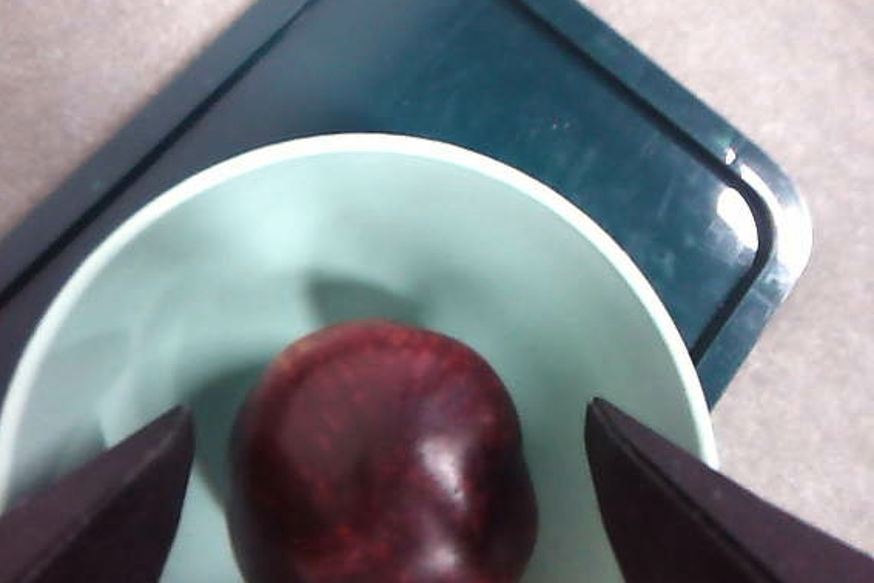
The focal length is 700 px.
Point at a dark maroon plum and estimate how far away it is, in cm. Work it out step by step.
Pixel: (381, 469)
Endpoints: (233, 471), (527, 471)
Apparent size = 527 - 233 = 294 px
Physical size ~ 5.3 cm
Depth = focal length * physical size / apparent size = 700 * 5.3 / 294 = 12.6 cm
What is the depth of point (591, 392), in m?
0.15
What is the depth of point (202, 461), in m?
0.17
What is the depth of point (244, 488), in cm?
12.2
